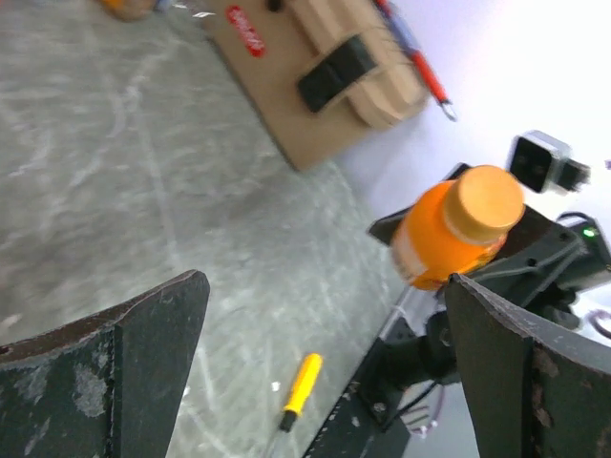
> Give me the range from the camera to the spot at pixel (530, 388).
7.9 cm
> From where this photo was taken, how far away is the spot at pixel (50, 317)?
32.1 cm
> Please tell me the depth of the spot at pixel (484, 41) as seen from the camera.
65.9 cm
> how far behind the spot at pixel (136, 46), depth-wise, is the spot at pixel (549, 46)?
9.7 cm
